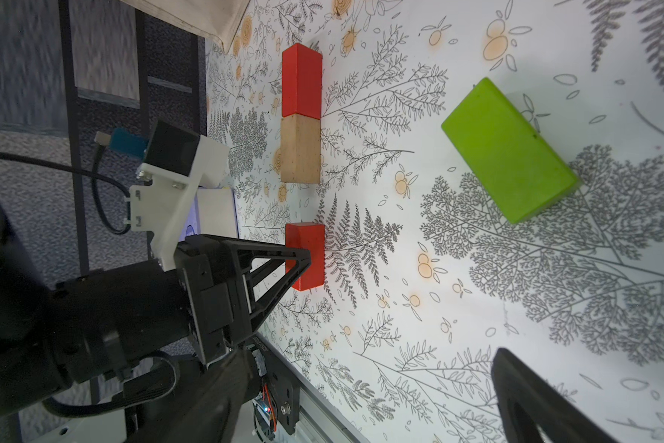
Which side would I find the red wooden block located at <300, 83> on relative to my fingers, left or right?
Left
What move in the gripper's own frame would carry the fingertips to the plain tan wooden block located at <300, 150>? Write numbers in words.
Left six centimetres, up three centimetres, forward eighteen centimetres
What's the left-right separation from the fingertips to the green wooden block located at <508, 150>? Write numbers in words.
Right six centimetres
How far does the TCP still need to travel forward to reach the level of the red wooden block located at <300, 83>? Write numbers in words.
Twenty centimetres
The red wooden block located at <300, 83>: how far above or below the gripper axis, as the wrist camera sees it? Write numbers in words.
Up nine centimetres
